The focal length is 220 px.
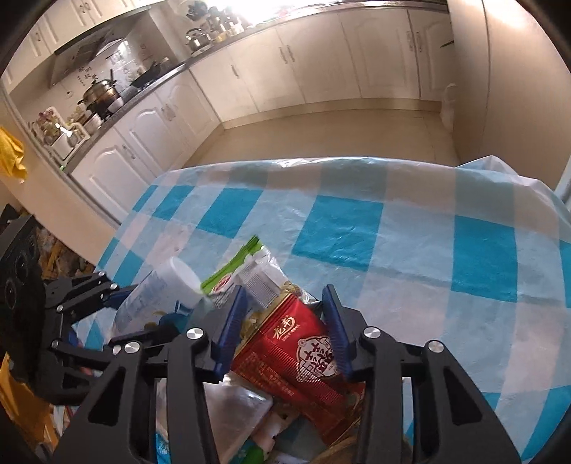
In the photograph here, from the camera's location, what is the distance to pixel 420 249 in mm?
126

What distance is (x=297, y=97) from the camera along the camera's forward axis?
53.23 inches

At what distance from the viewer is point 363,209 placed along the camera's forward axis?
0.16m

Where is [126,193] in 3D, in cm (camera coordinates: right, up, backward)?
(-102.7, 27.8, -111.7)

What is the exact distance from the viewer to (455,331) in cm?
9.1

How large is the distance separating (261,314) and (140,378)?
65mm

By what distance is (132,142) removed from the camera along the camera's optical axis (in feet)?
3.51

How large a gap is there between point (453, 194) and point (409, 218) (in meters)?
0.04

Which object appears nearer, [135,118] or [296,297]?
[296,297]

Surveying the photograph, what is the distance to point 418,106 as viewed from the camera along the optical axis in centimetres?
105.8

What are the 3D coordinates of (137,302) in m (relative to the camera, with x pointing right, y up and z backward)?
(-0.104, -0.045, -0.122)

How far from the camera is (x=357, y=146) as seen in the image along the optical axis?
3.550 feet

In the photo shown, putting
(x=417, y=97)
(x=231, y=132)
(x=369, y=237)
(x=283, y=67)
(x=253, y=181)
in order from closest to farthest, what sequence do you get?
(x=369, y=237)
(x=253, y=181)
(x=417, y=97)
(x=283, y=67)
(x=231, y=132)

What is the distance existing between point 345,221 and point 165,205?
24.1 centimetres

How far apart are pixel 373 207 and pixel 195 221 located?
0.578ft

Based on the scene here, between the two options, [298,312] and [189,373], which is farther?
[298,312]

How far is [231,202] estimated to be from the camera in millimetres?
217

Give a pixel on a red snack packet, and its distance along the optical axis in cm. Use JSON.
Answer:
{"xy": [296, 353], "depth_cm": 9.0}
